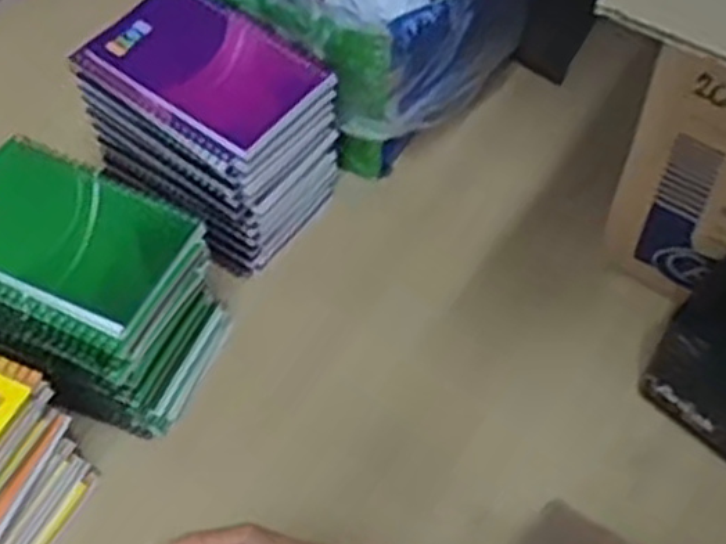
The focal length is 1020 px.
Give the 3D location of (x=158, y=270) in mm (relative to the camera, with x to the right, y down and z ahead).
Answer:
(-111, -1, 560)

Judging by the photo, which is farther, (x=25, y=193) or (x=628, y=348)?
(x=628, y=348)

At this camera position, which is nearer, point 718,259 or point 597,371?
point 718,259

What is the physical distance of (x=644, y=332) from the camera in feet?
2.287

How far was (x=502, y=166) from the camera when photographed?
0.712 metres

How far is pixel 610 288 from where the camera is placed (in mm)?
696

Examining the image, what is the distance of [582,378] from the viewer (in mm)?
699

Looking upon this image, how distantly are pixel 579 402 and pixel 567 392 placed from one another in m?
0.011

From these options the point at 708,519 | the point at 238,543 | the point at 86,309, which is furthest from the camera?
the point at 708,519

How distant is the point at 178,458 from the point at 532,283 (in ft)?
0.877

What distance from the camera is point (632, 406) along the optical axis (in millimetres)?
694

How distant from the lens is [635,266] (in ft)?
2.247

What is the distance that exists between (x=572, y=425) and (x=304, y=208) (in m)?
0.238

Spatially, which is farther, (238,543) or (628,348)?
(628,348)

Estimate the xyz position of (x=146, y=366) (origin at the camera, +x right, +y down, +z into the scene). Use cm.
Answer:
(-12.2, 5.3, 58.0)

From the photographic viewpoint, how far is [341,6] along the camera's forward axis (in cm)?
71.0

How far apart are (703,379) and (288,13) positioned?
1.100ft

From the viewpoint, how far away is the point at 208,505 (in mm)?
691

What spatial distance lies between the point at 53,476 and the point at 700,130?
41.1 centimetres

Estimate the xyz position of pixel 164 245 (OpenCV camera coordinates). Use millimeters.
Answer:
(-109, -14, 566)

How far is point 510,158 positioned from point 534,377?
0.514ft

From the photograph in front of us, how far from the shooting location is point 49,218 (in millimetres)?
569

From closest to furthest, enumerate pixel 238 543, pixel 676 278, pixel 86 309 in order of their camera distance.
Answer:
pixel 238 543
pixel 86 309
pixel 676 278
